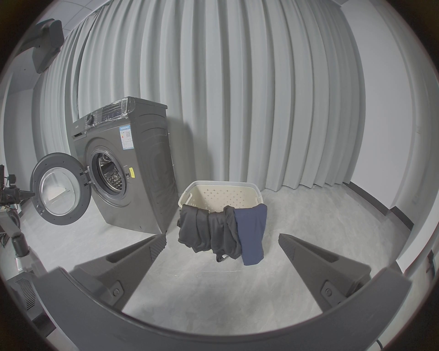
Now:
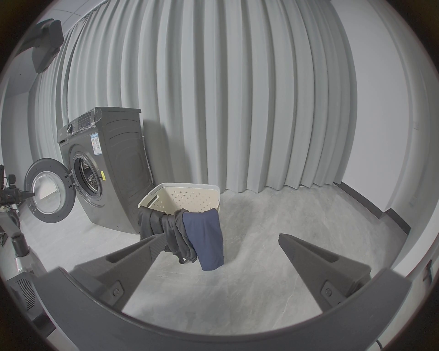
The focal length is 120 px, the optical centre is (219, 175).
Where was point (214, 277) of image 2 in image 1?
[252, 271]
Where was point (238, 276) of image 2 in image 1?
[274, 269]
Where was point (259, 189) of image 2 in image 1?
[278, 187]
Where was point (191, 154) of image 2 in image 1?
[214, 153]
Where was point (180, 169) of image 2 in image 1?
[202, 168]
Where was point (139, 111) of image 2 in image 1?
[166, 107]
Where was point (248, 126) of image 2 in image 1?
[271, 127]
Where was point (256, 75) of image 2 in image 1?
[278, 79]
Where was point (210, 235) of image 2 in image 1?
[260, 229]
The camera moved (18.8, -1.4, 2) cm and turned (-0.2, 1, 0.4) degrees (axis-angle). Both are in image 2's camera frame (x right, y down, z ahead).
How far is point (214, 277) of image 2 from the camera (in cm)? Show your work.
Match in image 1: (252, 271)
Lens distortion: too large to triangulate
Depth ≈ 48.4 cm
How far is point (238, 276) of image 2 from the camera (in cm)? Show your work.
Match in image 1: (274, 269)
Lens distortion: too large to triangulate
Depth ≈ 48.2 cm
